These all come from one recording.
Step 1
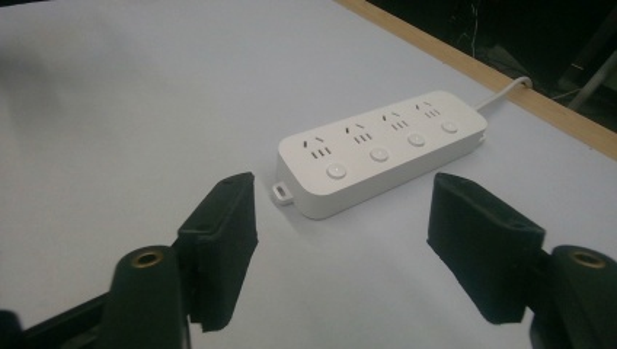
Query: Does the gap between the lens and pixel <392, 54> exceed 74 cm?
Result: No
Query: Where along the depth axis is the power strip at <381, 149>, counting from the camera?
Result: The camera is separated from the power strip at <381, 149> by 25.8 cm.
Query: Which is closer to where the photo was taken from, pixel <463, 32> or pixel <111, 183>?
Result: Of pixel <463, 32> and pixel <111, 183>, the one in front from the camera's view is pixel <111, 183>.
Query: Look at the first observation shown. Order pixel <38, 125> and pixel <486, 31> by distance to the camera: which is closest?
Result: Weighing pixel <38, 125> against pixel <486, 31> for camera distance, the nearer is pixel <38, 125>.
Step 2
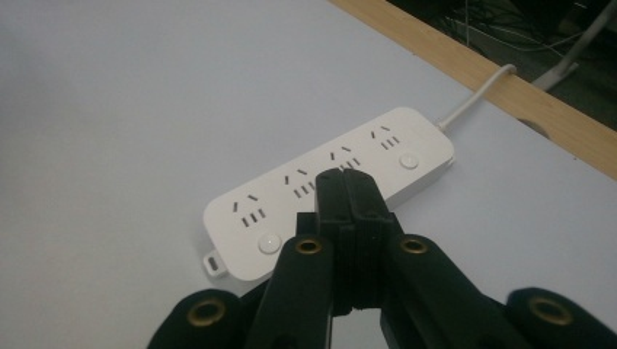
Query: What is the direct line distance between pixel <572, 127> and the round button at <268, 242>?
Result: Measured point to point, pixel <572, 127> and the round button at <268, 242> are 36.0 cm apart.
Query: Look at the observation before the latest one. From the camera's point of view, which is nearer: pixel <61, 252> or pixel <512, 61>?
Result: In the comparison between pixel <61, 252> and pixel <512, 61>, the closer to the camera is pixel <61, 252>.
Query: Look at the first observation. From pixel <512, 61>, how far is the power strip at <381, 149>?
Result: The power strip at <381, 149> lies at a distance from pixel <512, 61> of about 167.6 cm.
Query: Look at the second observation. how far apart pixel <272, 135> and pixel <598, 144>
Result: The real-world distance between pixel <272, 135> and pixel <598, 144> is approximately 33.9 cm.
